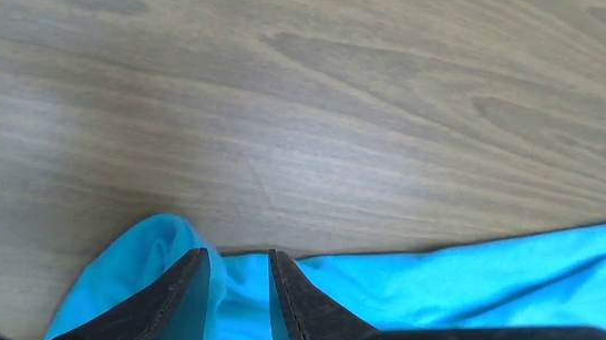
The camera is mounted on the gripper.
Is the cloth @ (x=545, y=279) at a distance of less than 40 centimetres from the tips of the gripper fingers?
Yes
